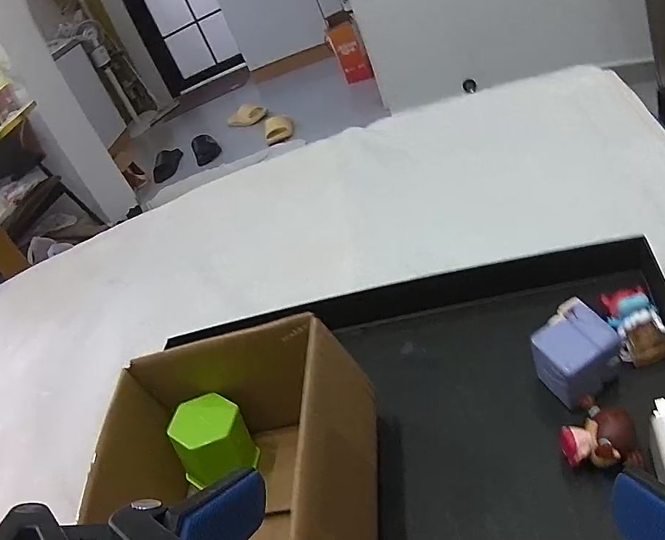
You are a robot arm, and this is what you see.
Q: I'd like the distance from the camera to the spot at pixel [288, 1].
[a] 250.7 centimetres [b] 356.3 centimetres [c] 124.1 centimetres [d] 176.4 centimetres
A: a
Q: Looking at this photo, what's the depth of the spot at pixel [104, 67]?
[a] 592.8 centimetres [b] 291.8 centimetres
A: b
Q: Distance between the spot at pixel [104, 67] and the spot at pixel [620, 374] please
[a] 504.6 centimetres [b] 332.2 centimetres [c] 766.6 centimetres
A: b
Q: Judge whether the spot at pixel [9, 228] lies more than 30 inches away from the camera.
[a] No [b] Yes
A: b
